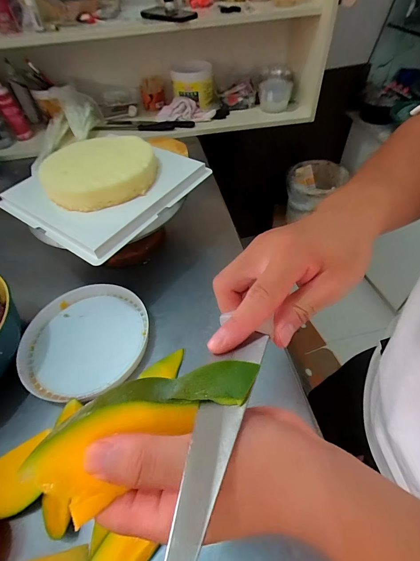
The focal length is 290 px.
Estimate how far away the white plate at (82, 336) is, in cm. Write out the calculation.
Opposite edges: (19, 343), (147, 343)
True span ≈ 21.2 cm
Span in pixels = 147 − 19 = 128 px
Distance = focal length × true span / span in pixels = 290 × 21.2 / 128 = 48.0 cm
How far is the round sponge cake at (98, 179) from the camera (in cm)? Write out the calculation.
Opposite edges: (43, 188), (156, 157)
True span ≈ 20.4 cm
Span in pixels = √((156 − 43)² + (188 − 157)²) = 117 px
Distance = focal length × true span / span in pixels = 290 × 20.4 / 117 = 50.6 cm
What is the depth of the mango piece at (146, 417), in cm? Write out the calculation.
Opposite edges: (57, 509), (251, 362)
True span ≈ 12.0 cm
Span in pixels = √((251 − 57)² + (509 − 362)²) = 243 px
Distance = focal length × true span / span in pixels = 290 × 12.0 / 243 = 14.3 cm
